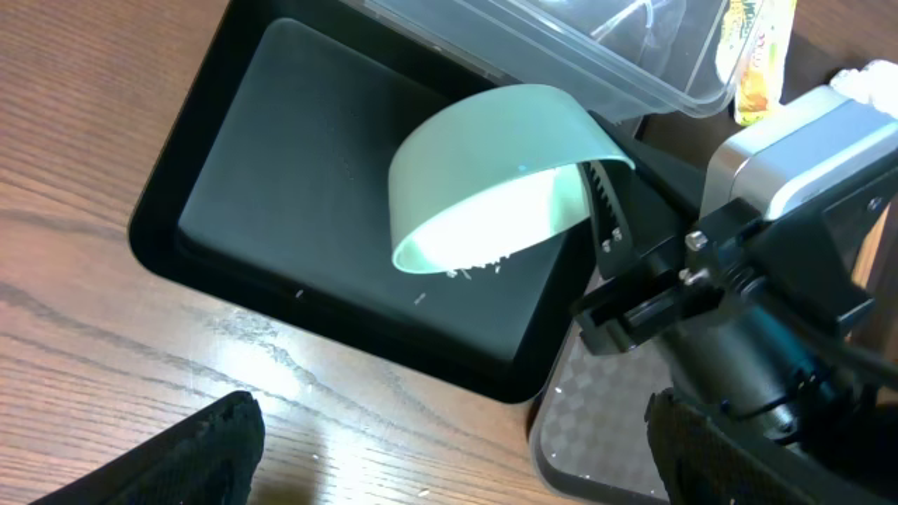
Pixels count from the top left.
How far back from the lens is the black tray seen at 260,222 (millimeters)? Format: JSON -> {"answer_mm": 300}
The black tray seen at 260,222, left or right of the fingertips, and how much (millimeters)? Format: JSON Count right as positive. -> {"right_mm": -127}
